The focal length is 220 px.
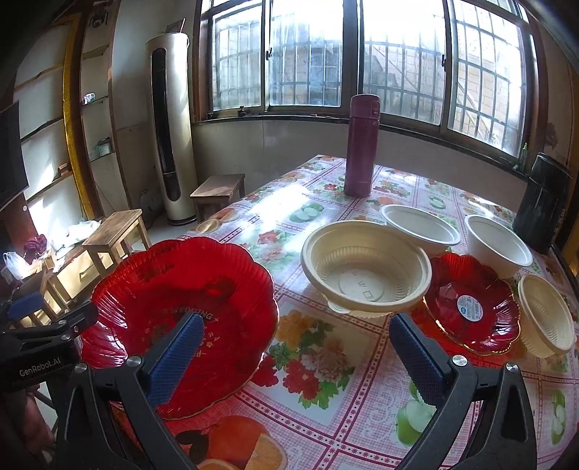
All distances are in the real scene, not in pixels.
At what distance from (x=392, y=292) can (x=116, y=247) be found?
1.19 meters

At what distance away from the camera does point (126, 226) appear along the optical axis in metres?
0.93

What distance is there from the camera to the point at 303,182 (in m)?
0.51

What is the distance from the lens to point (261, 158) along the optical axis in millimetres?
1581

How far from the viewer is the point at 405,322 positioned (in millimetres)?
90

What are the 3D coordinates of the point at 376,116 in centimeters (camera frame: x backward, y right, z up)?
(-36.0, 15.9, 26.1)

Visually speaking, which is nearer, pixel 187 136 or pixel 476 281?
pixel 476 281

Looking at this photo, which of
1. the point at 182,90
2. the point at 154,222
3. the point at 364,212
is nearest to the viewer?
the point at 364,212

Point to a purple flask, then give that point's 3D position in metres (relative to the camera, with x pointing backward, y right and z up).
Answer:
(362, 145), at (-0.405, 0.136, 0.211)

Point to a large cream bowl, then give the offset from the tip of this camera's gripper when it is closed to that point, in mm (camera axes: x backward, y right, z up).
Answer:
(366, 264), offset (-157, 92, 16)

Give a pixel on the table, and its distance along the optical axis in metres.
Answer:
(326, 362), 0.180 metres

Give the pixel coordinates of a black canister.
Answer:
(543, 203)

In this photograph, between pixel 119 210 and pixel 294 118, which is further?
pixel 119 210

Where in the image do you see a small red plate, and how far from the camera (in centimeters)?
(470, 307), 21.4 centimeters

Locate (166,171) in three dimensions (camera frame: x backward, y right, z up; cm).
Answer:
(-153.0, -105.9, 64.0)

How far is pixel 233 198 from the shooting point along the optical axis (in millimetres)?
1272

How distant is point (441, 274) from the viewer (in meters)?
0.25

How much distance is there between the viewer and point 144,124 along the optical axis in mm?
1425

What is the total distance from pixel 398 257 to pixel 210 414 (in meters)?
0.27

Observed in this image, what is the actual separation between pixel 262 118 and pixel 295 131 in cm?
28.5

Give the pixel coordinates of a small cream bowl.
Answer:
(546,315)

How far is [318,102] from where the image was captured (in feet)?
4.36

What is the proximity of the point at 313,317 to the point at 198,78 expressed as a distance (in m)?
2.12
